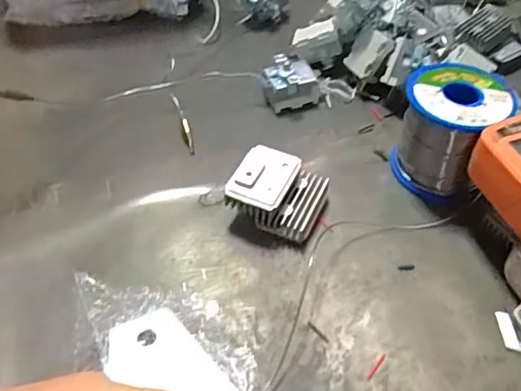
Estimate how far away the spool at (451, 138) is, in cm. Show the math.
Edges: (495, 73), (411, 192)
Physical span: about 9.4 cm
Span in the image = sqrt((495 - 411)^2 + (192 - 73)^2) = 146 px
Focal length: about 540 px
Distance from the camera = focal length * physical span / span in the image = 540 * 9.4 / 146 = 34.8 cm
